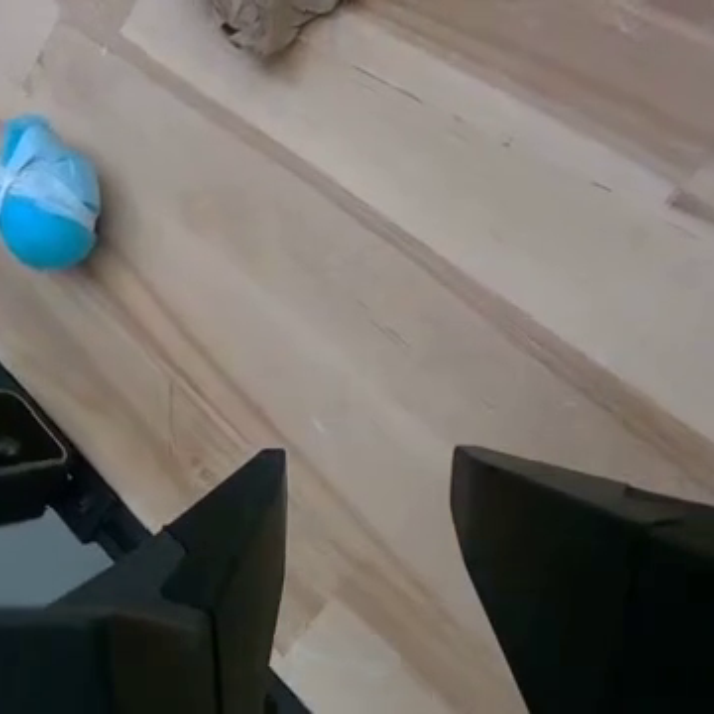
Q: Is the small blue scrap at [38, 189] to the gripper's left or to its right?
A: left
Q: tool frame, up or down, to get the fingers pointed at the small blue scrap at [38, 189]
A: up
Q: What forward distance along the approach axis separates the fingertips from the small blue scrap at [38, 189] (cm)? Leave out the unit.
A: 14.2
